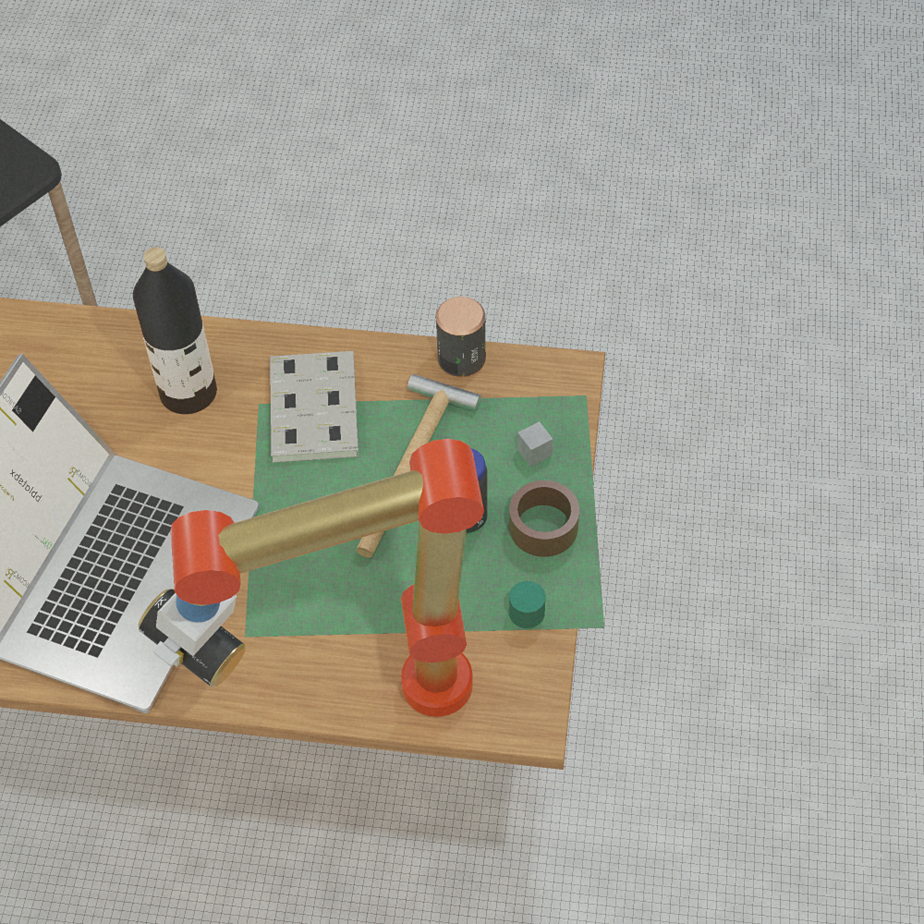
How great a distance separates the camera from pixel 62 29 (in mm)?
4063

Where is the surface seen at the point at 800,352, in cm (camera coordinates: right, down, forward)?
(69.2, -22.4, 347.5)

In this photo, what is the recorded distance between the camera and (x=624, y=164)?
3.781 metres

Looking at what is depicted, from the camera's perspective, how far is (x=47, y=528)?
7.896ft

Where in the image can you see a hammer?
(425,430)

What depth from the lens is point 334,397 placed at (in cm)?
255.8

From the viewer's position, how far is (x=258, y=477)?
250.0 centimetres

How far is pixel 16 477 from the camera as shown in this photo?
2364 millimetres

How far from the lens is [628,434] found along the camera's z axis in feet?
11.042

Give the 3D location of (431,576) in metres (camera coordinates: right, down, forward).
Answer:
(-0.036, 0.135, 2.015)

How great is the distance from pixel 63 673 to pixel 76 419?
378mm

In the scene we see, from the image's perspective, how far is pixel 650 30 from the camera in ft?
13.212

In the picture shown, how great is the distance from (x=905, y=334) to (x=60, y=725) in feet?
6.055

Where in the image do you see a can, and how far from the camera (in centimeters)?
[461,336], 251.3 centimeters

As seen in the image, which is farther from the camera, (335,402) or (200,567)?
(335,402)

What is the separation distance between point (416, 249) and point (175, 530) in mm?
1848

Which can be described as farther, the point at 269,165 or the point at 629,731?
the point at 269,165

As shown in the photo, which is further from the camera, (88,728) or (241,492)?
(88,728)

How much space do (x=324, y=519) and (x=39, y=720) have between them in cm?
136.3
